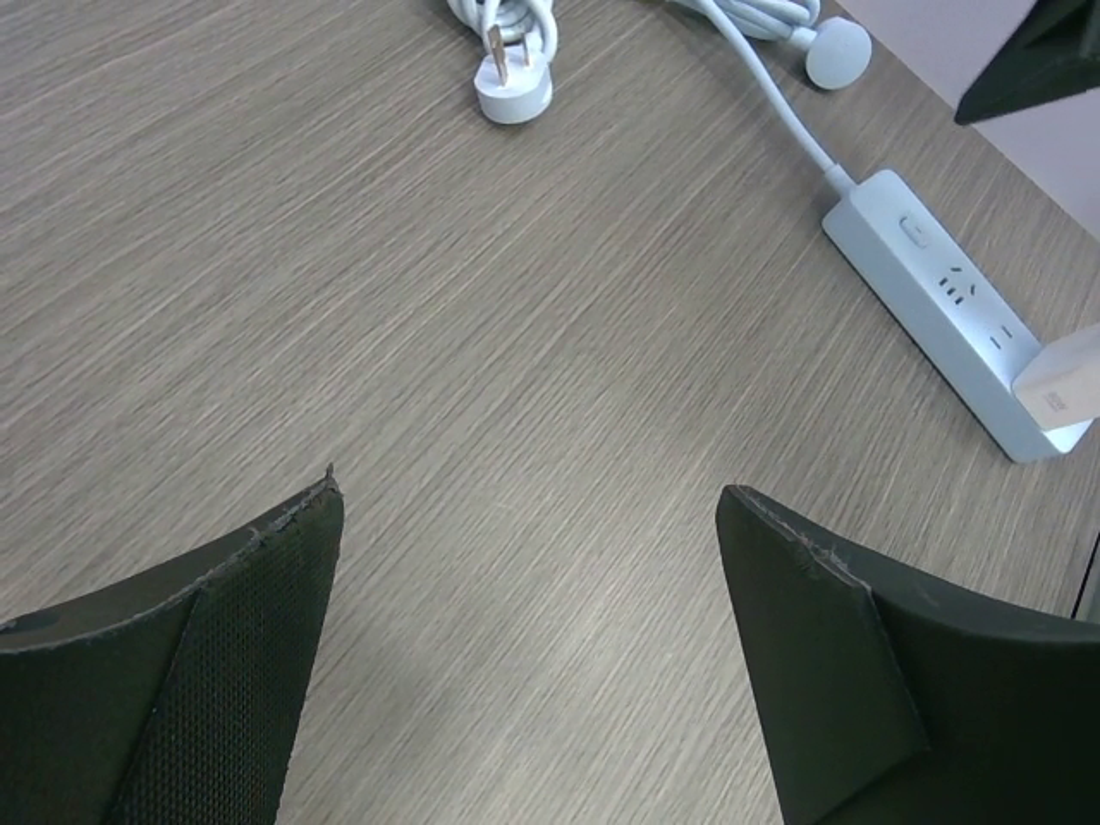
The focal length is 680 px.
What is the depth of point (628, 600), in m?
0.273
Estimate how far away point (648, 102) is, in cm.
36.8
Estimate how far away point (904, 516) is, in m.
0.328
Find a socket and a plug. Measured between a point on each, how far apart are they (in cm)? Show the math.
Socket: pixel (953, 313), depth ≈ 34.4 cm
Plug: pixel (513, 81), depth ≈ 31.3 cm
Offset in the image plane ≈ 24.7 cm
Depth offset = 34.4 − 31.3 = 3.1 cm
Distance = √(offset in the image plane² + depth offset²) = √(24.7² + 3.1²) = 24.9 cm
